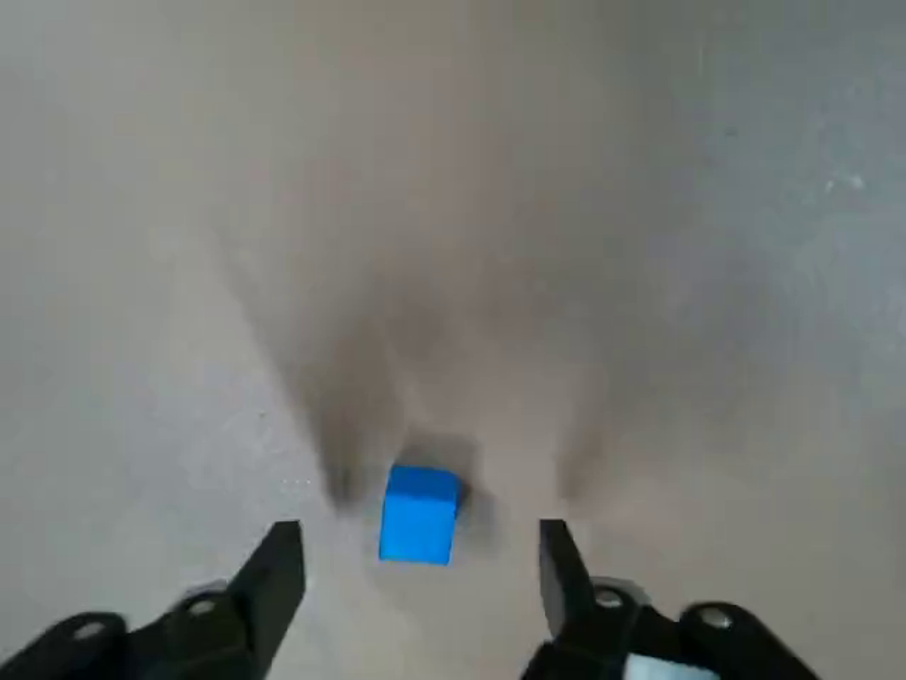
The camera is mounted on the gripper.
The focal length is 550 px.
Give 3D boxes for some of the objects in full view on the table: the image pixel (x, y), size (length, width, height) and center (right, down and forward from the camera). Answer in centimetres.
1. blue cube: [419, 513]; [2.3, 2.0, 1.5]; [-1.0, 5.0, 15.9] cm

